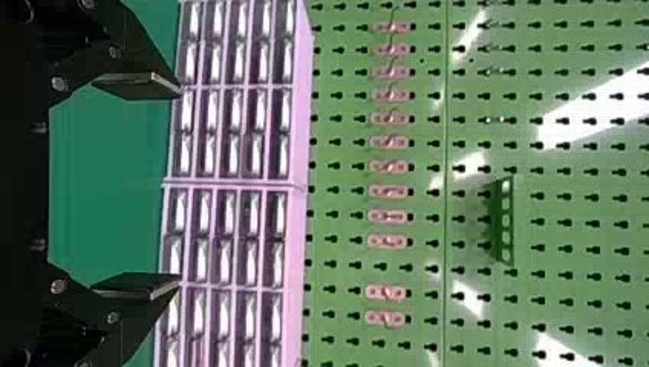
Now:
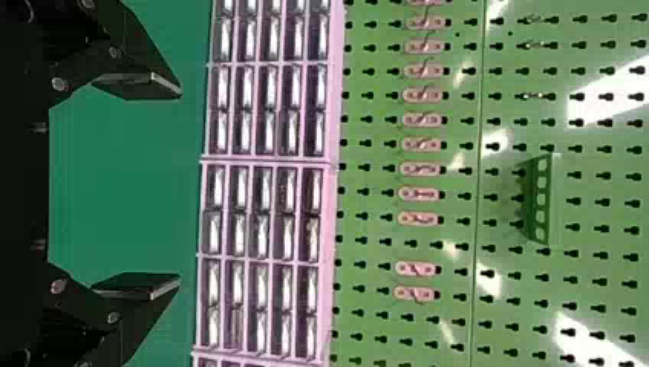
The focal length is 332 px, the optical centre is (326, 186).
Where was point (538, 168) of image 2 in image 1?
[502, 190]
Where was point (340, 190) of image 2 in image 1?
[309, 213]
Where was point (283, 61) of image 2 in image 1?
[248, 85]
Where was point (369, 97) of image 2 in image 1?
[337, 120]
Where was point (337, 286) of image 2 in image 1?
[306, 312]
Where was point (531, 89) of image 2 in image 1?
[493, 113]
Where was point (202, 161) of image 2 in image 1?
[165, 184]
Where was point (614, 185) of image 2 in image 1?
[574, 206]
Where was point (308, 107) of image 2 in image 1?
[273, 130]
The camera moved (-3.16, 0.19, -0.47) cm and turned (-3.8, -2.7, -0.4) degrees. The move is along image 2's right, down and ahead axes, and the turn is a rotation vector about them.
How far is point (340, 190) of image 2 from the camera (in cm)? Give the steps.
Same point in image 1: (309, 213)
Lens distortion: small
Corrected for the turn = (309, 213) rotated by (3.8, 2.7, 0.4) degrees = (325, 191)
Shift in x = 325 - 340 = -15 px
Pixels from centre = 325 - 326 = -1 px
Depth = (focal length · move right - pixels from centre · move ahead) / shift = (332 · (-3.16) - (-1) · (-0.47)) / (-15) = (-1049.12 - 0.47) / (-15) = -1049.59 / (-15) = 70.0 cm
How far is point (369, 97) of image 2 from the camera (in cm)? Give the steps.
Same point in image 1: (337, 120)
Lens distortion: small
Corrected for the turn = (337, 120) rotated by (3.8, 2.7, 0.4) degrees = (354, 97)
Shift in x = 354 - 369 = -15 px
Pixels from centre = 354 - 326 = 28 px
Depth = (focal length · move right - pixels from centre · move ahead) / shift = (332 · (-3.16) - 28 · (-0.47)) / (-15) = (-1049.12 - (-13.16)) / (-15) = -1035.96 / (-15) = 69.1 cm
